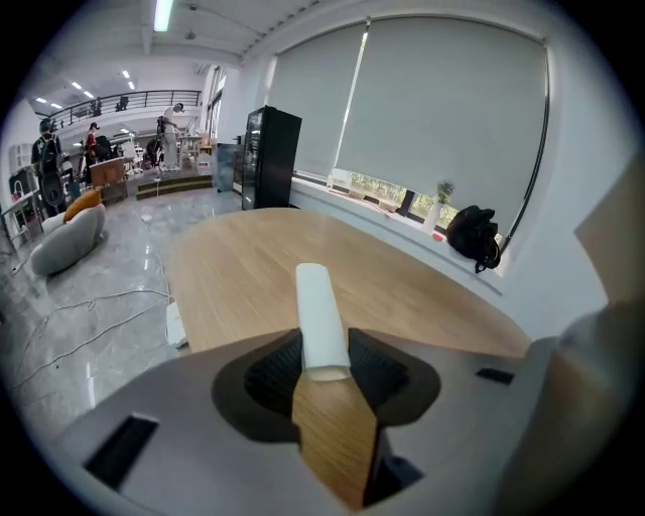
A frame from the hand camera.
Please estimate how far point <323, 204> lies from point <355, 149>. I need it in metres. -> About 0.63 metres
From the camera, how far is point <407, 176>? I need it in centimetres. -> About 108 centimetres
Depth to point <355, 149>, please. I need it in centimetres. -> About 127 centimetres
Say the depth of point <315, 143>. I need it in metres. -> About 1.51 metres
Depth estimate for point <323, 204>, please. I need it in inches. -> About 59 inches
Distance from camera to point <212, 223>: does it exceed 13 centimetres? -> Yes
